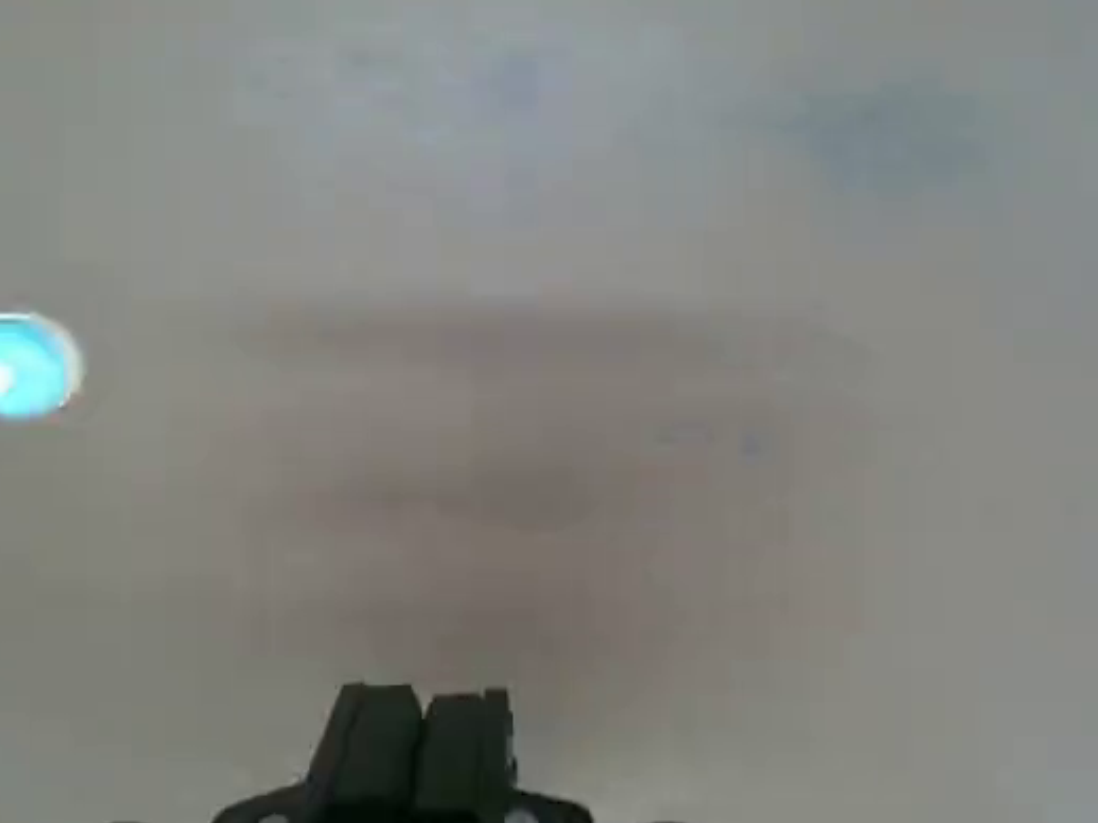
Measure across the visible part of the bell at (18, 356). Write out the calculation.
Physical span ≈ 6.4 cm
Endpoints: (18, 312), (18, 418)
Apparent span = 418 − 312 = 106 px
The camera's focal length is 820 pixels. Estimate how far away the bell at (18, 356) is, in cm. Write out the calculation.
Depth = focal length × physical span ÷ apparent span = 820 × 6.4 ÷ 106 = 49.5 cm
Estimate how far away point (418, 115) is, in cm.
45.2
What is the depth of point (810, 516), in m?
0.532
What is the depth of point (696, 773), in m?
0.599
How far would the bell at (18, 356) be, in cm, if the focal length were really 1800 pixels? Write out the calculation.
Depth = focal length × physical span ÷ apparent span = 1800 × 6.4 ÷ 106 = 108.7 cm
